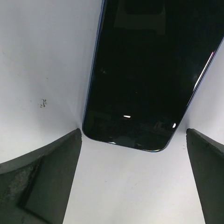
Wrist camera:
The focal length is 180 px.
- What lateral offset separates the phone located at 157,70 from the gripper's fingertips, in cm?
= 1.6 to the right
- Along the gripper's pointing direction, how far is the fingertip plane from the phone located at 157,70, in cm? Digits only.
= 1.6
